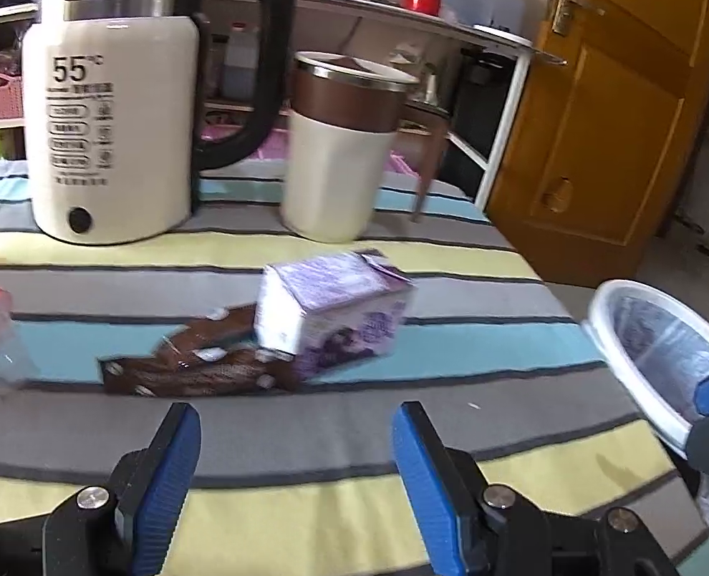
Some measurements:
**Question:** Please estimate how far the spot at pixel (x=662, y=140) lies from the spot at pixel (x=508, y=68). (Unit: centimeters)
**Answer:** 62.4 cm

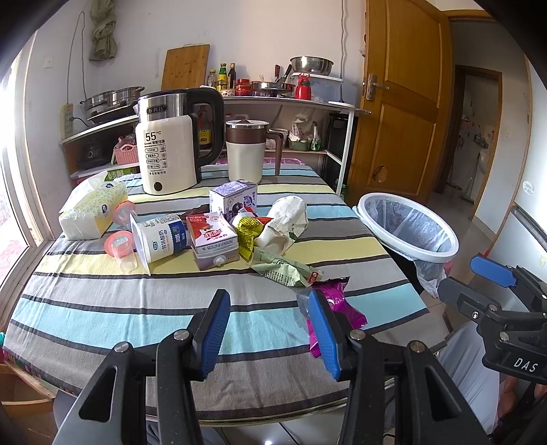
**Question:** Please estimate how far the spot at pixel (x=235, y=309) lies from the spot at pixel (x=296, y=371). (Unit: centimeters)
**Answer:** 8.4 cm

